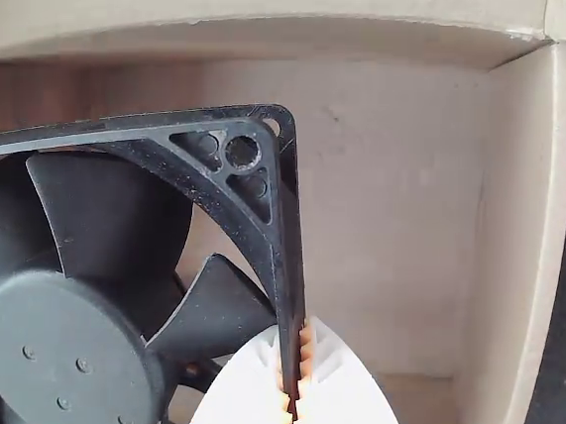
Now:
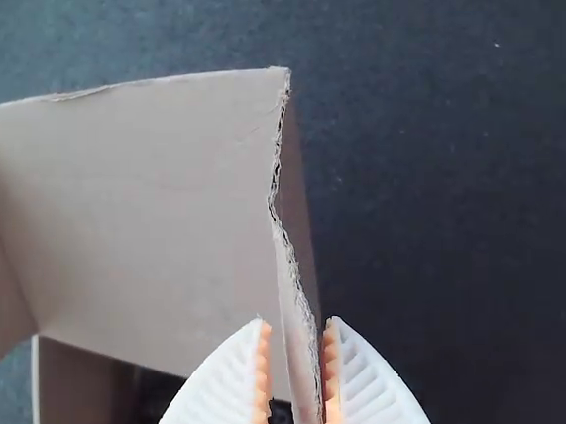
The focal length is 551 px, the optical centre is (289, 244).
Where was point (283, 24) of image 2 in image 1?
out of view
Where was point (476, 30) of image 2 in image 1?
out of view
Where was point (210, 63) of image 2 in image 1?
out of view
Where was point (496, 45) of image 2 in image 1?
out of view
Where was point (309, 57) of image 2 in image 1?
out of view
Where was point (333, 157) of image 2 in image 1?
out of view
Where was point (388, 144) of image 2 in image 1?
out of view
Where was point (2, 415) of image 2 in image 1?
out of view
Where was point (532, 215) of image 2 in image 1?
out of view
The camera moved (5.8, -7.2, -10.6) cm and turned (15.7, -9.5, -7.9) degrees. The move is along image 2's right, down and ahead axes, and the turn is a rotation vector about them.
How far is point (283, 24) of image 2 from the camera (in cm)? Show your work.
Match in image 1: out of view, so can't triangulate
Depth ≈ 32.5 cm
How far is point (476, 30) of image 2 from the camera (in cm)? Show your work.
Match in image 1: out of view, so can't triangulate
Depth ≈ 27.8 cm
